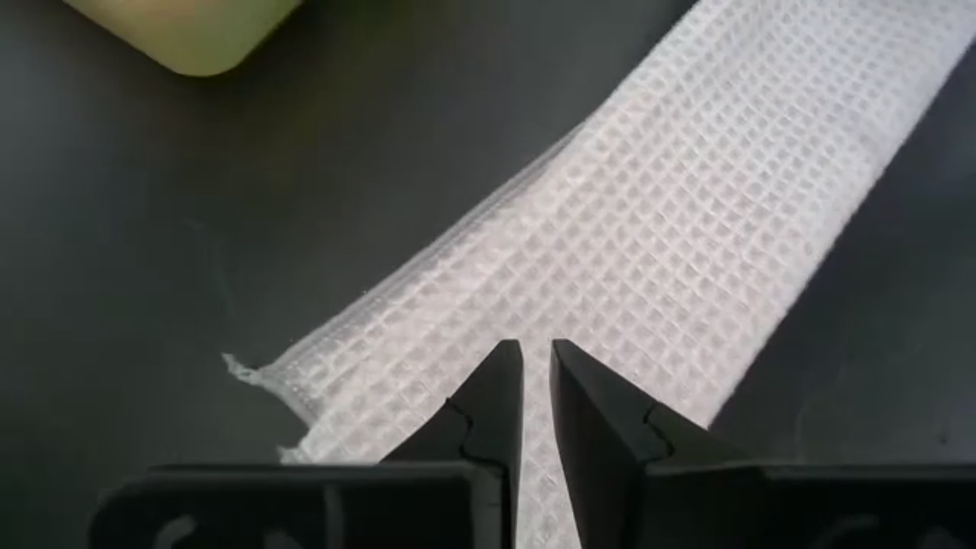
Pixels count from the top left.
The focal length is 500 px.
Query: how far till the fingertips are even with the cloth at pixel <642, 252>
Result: 7.0 cm more.
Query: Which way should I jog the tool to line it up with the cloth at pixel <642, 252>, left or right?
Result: Looks like right.
